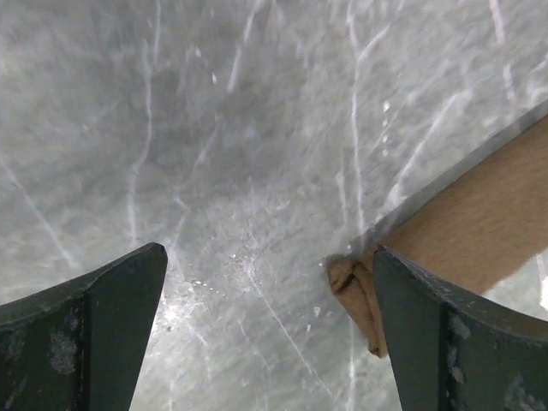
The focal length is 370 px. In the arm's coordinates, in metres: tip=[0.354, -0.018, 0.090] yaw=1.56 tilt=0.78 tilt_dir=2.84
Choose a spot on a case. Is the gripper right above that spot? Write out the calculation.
Case: at (511, 205)
Going straight down, the gripper lands at: (236, 217)
Offset right in the picture ≈ 0.185 m
Offset up in the picture ≈ 0.005 m
Picture right, in the arm's axes = (cos(yaw), sin(yaw)) = (cos(1.56), sin(1.56)) = (0.011, 1.000)
Picture up, in the arm's axes = (-sin(yaw), cos(yaw)) = (-1.000, 0.011)
Move = offset right * picture right + offset up * picture up = 0.185 * (0.011, 1.000) + 0.005 * (-1.000, 0.011) = (-0.003, 0.185) m
Goal = tip + move = (0.354, -0.018) + (-0.003, 0.185) = (0.351, 0.167) m
Length of the move = sqrt((-0.003)^2 + 0.185^2) = 0.185 m
Lined up (within 0.02 m)? 0.185 >= 0.02, so no
